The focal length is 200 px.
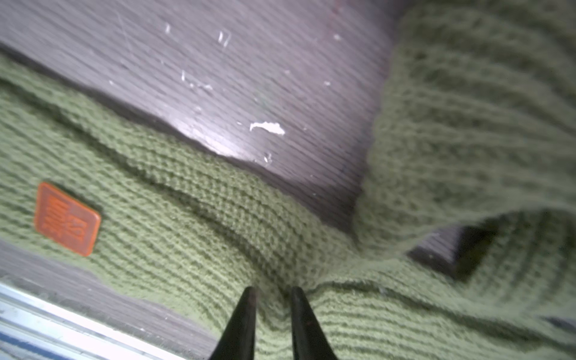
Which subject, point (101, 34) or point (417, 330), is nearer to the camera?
point (101, 34)

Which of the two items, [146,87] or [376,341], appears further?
[376,341]

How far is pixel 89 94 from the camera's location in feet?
0.294

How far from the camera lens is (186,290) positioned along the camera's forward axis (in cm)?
10.8

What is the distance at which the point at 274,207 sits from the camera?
0.097 meters

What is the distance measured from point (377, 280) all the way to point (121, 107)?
147 millimetres

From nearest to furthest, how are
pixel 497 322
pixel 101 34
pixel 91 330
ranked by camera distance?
pixel 101 34 → pixel 497 322 → pixel 91 330

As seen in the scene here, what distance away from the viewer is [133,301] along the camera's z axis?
0.143 metres

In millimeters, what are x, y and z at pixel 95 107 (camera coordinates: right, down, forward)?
(-81, -30, 88)

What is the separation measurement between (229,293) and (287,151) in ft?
0.242

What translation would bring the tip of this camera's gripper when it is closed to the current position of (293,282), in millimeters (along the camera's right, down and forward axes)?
(6, -4, 3)

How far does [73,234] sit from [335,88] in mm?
142

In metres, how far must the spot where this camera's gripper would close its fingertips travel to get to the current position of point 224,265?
0.031

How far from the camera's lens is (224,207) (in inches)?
3.82

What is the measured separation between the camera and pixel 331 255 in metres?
0.094

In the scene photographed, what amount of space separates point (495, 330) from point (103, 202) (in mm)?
211

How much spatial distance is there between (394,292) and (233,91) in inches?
4.88

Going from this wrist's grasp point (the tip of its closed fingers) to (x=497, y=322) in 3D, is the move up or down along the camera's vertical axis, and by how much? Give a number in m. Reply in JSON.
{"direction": "down", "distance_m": 0.021}

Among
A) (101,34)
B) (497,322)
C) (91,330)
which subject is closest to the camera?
(101,34)

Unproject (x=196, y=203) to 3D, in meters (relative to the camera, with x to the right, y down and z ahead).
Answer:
(-0.041, 0.010, 0.098)

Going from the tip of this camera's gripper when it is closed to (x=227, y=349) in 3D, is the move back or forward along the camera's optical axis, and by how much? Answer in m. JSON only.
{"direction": "back", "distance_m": 0.031}

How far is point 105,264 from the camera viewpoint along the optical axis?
107 mm

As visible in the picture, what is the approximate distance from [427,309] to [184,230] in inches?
5.17

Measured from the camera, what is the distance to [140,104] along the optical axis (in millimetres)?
90

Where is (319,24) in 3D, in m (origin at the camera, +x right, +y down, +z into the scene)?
(0.015, -0.055, 0.075)

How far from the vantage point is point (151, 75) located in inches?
3.37
